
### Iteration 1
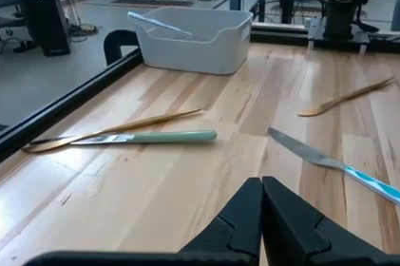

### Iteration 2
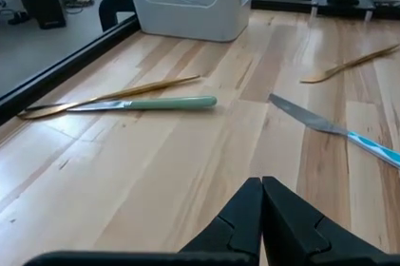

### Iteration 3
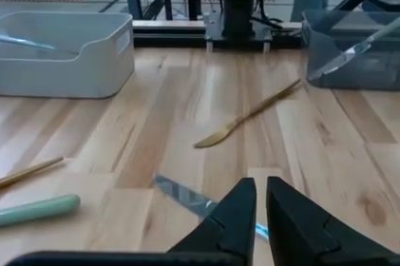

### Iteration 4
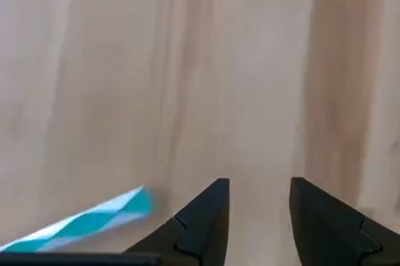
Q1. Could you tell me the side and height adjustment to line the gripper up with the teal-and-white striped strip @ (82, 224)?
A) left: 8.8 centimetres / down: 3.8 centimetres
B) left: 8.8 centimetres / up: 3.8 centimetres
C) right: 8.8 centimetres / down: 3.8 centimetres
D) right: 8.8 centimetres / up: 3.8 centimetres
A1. A

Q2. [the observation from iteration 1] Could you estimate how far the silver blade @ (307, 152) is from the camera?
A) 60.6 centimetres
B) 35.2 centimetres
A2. B

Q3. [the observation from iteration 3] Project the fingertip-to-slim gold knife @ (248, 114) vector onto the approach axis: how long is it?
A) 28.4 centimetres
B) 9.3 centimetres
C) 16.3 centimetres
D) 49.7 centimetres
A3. A

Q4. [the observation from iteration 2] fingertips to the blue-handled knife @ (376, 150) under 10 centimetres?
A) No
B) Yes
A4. A

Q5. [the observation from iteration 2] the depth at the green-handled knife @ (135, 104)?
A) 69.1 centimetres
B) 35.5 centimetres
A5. B

